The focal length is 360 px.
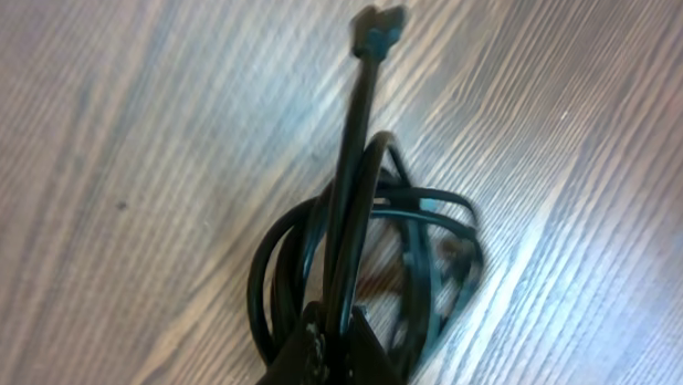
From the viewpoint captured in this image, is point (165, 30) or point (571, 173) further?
point (571, 173)

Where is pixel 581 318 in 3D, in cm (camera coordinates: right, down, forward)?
(16.5, 8.6, 24.5)

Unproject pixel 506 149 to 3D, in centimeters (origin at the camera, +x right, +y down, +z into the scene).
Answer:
(10.7, -2.7, 23.2)

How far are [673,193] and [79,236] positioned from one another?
1.278 ft

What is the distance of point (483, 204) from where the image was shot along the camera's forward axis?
234 millimetres

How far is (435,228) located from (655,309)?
6.59 inches

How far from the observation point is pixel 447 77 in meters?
0.23

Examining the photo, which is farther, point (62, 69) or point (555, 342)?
point (555, 342)

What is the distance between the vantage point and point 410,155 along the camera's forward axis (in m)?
0.23

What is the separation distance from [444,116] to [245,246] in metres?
0.15

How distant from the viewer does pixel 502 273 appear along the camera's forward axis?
0.24m

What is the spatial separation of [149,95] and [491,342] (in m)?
0.27

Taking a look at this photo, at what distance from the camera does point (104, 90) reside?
216 millimetres

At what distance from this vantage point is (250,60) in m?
0.22

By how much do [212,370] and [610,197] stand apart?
28.8cm

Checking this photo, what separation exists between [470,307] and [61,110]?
0.943 ft

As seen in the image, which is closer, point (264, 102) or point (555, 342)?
point (264, 102)

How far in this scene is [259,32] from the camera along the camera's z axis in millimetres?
218

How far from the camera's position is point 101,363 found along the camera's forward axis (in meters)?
0.23

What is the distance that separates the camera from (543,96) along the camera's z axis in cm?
23.0

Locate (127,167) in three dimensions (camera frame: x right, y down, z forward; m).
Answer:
(-0.133, -0.015, 0.220)
